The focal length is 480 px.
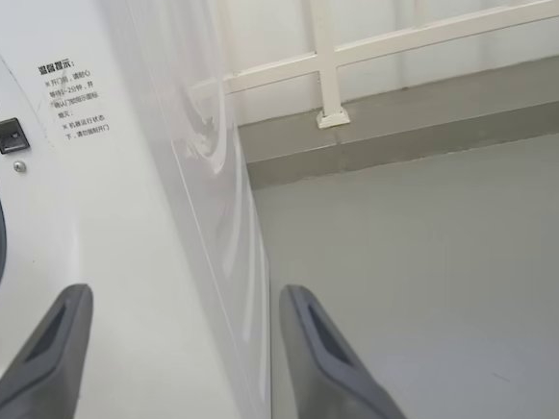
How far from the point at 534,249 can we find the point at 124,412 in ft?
2.107

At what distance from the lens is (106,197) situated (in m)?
0.286

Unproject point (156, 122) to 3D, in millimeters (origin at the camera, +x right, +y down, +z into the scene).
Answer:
(-75, -55, 287)

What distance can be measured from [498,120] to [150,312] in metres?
0.916

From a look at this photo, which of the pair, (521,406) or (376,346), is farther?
(376,346)

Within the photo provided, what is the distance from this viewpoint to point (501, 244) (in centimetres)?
80.6

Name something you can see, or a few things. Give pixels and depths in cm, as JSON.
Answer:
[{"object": "machine", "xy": [185, 299], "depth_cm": 33.0}]

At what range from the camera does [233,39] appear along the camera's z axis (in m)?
1.047

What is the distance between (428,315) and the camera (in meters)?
0.701

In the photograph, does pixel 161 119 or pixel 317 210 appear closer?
pixel 161 119

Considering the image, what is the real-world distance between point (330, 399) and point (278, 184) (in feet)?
3.373

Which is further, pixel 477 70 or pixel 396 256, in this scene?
pixel 477 70

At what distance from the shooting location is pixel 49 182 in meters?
0.296

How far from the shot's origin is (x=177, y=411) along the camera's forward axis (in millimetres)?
397

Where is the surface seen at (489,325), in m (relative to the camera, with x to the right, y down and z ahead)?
(0.262, 0.149, 0.672)

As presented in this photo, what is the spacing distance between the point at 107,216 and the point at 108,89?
8.5 centimetres

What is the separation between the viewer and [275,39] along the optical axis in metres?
1.053

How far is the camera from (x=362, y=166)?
1.092 m
